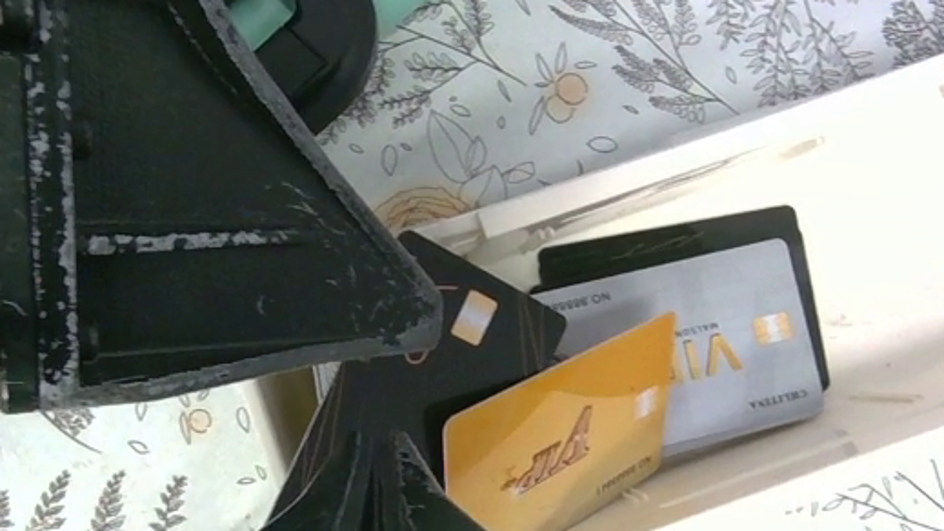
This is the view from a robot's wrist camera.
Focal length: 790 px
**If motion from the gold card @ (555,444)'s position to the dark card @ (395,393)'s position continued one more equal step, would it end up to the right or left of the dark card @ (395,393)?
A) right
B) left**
B

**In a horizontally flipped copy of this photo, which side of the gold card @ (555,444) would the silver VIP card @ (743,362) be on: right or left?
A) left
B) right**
A

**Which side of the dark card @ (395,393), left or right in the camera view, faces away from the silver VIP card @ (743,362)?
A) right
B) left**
B

